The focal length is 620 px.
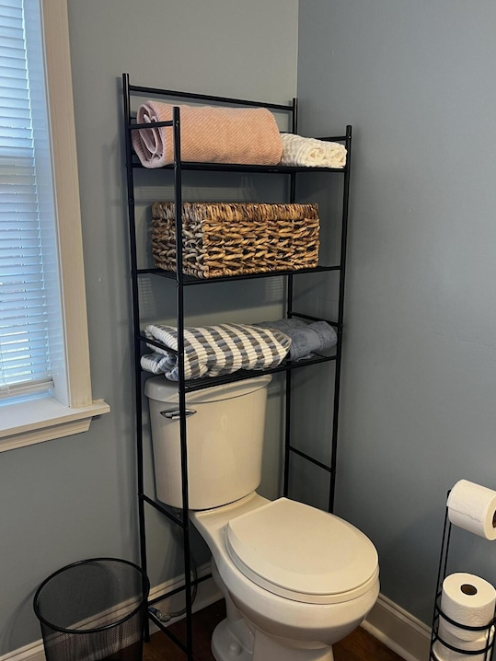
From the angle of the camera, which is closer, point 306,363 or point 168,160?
point 168,160

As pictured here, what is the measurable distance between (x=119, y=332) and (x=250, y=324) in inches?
18.3

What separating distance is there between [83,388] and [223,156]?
0.73 m

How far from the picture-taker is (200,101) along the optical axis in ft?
6.02

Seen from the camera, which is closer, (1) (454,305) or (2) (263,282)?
(1) (454,305)

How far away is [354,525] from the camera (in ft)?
6.79

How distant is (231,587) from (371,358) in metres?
0.78

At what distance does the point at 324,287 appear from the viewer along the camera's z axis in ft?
6.75

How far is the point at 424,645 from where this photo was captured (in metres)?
1.86

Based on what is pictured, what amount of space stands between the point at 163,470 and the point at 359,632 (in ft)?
2.83

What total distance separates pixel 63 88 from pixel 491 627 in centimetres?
173

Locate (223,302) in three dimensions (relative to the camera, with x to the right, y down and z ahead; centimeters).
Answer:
(-8, -9, 201)

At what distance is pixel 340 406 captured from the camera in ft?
6.72

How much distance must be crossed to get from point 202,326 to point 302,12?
3.39 ft

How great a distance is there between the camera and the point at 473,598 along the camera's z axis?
155cm

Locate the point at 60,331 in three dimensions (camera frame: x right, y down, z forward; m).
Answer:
(-0.51, 0.00, 1.69)

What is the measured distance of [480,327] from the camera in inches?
63.0

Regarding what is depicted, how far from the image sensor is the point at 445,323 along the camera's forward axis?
1.68 metres

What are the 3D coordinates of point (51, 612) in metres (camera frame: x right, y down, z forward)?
(-0.57, 0.81, 1.78)

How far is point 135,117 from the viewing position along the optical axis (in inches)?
67.2
